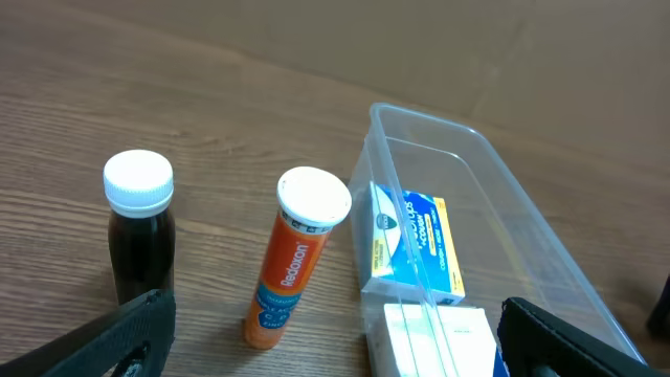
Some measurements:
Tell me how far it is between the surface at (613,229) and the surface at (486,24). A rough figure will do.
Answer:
~38 centimeters
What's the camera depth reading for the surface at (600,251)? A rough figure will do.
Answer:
~46 centimeters
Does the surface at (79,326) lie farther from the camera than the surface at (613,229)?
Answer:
no
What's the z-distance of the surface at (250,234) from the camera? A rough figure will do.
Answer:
~29 centimeters
